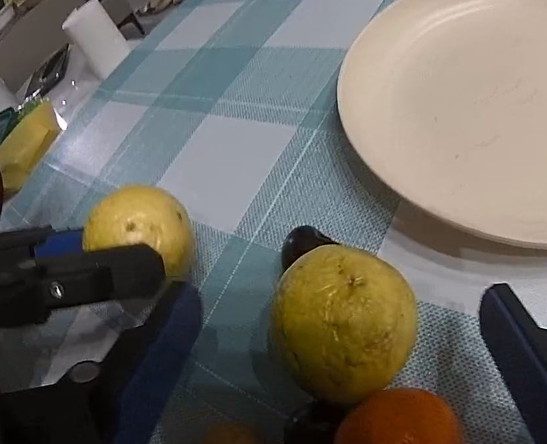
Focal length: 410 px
Checking: how far is the spot at (208, 267) from the empty cream plate @ (530, 114)? No need to be exact.
Around 17 cm.

Say how far the spot at (189, 126) is from the spot at (138, 129). No need to be exact.
Around 6 cm, point to point.

Verify: the spot at (446, 287) has smaller depth from the camera than the spot at (342, 421). Return a boolean.
false

